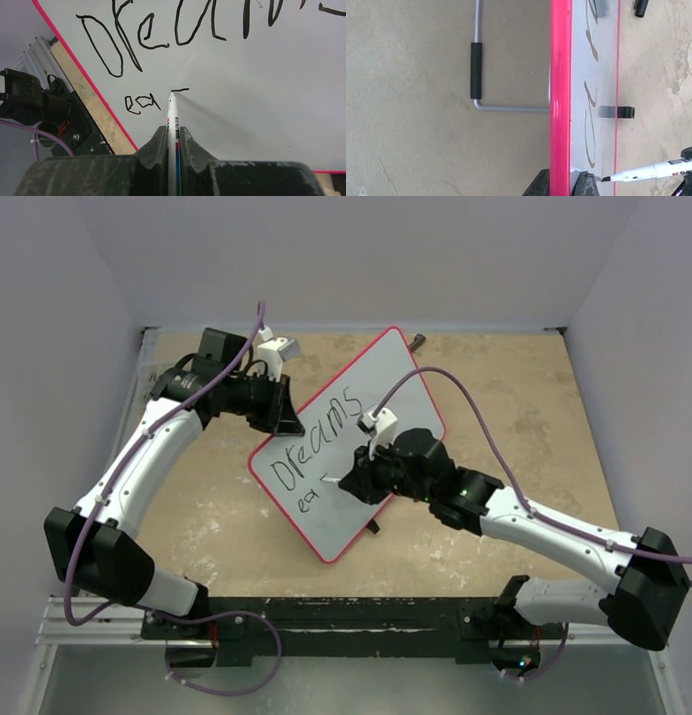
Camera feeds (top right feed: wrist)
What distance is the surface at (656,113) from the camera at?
43.6 cm

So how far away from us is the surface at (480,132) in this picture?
36.5 cm

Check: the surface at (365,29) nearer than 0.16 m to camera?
no

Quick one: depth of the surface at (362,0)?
33.2 cm

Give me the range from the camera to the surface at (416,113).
34.6 cm

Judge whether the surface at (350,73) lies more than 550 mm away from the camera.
no

